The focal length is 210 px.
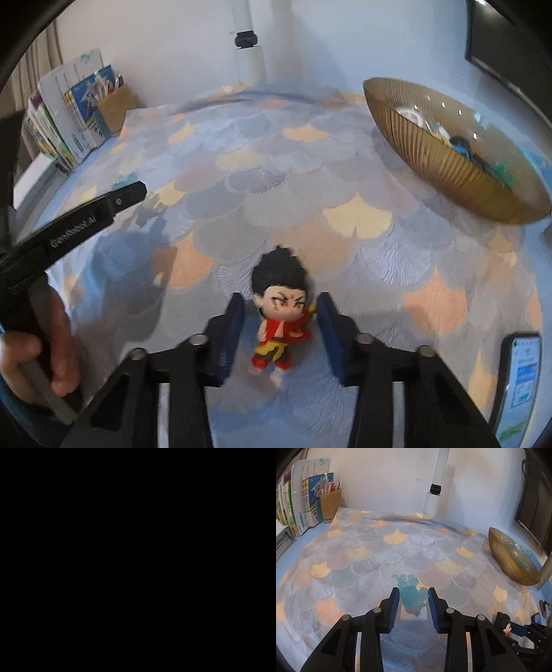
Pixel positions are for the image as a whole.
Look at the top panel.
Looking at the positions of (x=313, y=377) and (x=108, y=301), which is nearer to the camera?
(x=313, y=377)

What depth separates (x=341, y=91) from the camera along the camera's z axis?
0.267 metres

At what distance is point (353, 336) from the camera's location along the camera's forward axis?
3.15 inches

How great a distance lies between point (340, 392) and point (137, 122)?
1.865 feet

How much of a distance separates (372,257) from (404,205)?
6.8 cm

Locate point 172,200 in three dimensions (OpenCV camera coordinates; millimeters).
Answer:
(-107, -42, 193)

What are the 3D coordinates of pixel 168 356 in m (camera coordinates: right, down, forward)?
(-0.042, 0.045, 0.066)

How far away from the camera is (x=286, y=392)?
3.80 inches

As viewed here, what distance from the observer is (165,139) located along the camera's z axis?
11.06 inches

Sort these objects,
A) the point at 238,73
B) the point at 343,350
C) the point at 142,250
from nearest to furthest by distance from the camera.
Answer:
the point at 343,350 → the point at 142,250 → the point at 238,73

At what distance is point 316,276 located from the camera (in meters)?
0.135

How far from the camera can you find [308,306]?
123 millimetres

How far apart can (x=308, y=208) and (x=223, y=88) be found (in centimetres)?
28.1

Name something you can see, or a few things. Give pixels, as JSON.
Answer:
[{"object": "ribbed amber glass bowl", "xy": [431, 151]}, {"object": "phone", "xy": [521, 382]}]

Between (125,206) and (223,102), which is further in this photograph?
(223,102)

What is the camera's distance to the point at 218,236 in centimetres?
16.2

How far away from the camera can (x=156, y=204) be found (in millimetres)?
193

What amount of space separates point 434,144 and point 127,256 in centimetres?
26.1
